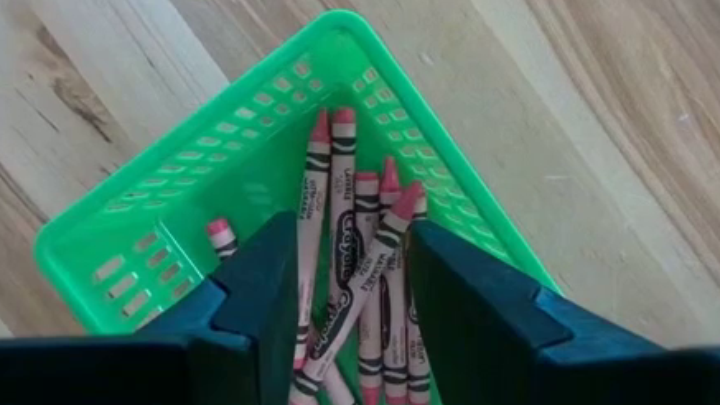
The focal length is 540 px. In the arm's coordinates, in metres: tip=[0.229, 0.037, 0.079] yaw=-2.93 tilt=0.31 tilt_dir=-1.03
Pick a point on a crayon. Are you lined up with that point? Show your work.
Crayon: at (318, 147)
Spot straight below the gripper: (371, 183)
Offset right in the image ≈ -0.019 m
Offset up in the image ≈ 0.013 m
Image right, in the arm's axes = (cos(yaw), sin(yaw)) = (cos(-2.93), sin(-2.93)) = (-0.978, -0.210)
Image up, in the arm's axes = (-sin(yaw), cos(yaw)) = (0.210, -0.978)
Move = offset right * image right + offset up * image up = -0.019 * (-0.978, -0.210) + 0.013 * (0.210, -0.978) = (0.021, -0.009) m
Target = tip + move = (0.229, 0.037) + (0.021, -0.009) = (0.250, 0.028) m
Distance to move = sqrt(0.021^2 + (-0.009)^2) = 0.023 m
Lined up (within 0.02 m)? 0.023 >= 0.02, so no
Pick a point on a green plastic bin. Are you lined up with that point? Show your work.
Green plastic bin: at (126, 256)
Spot straight below the gripper: (371, 183)
Offset right in the image ≈ -0.080 m
Offset up in the image ≈ -0.022 m
Image right, in the arm's axes = (cos(yaw), sin(yaw)) = (cos(-2.93), sin(-2.93)) = (-0.978, -0.210)
Image up, in the arm's axes = (-sin(yaw), cos(yaw)) = (0.210, -0.978)
Move = offset right * image right + offset up * image up = -0.080 * (-0.978, -0.210) + (-0.022) * (0.210, -0.978) = (0.074, 0.038) m
Target = tip + move = (0.229, 0.037) + (0.074, 0.038) = (0.303, 0.075) m
Distance to move = sqrt(0.074^2 + 0.038^2) = 0.083 m
Lined up (within 0.02 m)? 0.083 >= 0.02, so no
